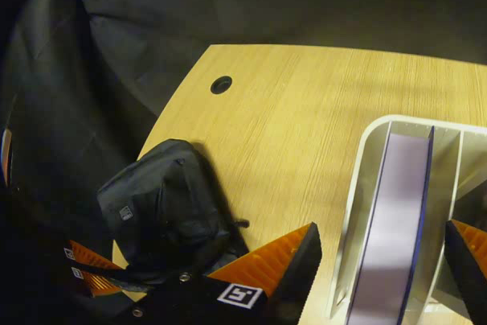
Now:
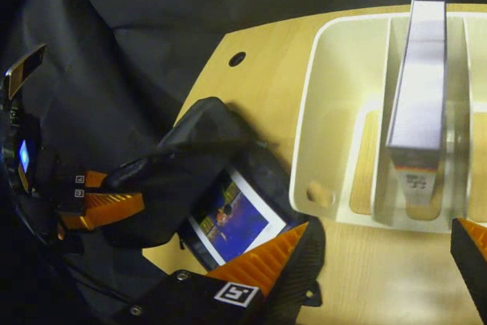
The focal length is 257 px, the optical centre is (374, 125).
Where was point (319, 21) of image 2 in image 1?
[326, 57]
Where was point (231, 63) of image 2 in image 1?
[214, 87]
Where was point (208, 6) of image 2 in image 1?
[197, 12]
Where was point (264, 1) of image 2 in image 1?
[265, 19]
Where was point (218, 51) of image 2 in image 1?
[199, 66]
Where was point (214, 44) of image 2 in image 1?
[196, 55]
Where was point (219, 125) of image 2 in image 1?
[199, 181]
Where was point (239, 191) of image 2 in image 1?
hidden
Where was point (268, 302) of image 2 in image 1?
on the gripper
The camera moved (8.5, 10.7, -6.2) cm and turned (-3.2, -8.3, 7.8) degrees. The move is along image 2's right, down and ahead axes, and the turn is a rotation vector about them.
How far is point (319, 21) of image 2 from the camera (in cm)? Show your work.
Same point in image 1: (326, 57)
Lens distortion: too large to triangulate
Depth by eye ≈ 59.0 cm
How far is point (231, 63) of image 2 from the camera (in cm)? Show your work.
Same point in image 1: (214, 87)
Lens distortion: too large to triangulate
Depth by eye ≈ 61.0 cm
